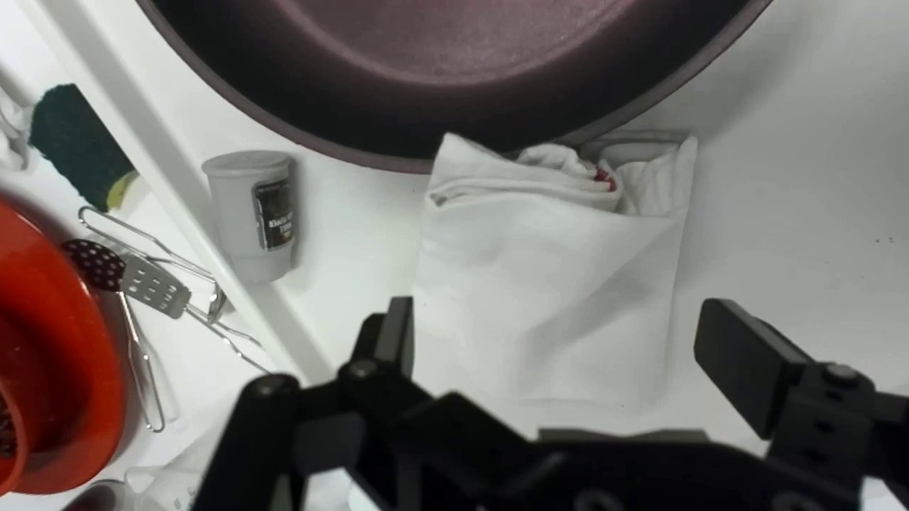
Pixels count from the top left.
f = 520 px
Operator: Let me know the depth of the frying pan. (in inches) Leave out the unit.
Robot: 10
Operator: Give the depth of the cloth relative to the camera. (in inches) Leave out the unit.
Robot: 9
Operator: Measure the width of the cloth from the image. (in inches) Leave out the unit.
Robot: 5
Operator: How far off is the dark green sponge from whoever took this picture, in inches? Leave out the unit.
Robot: 12
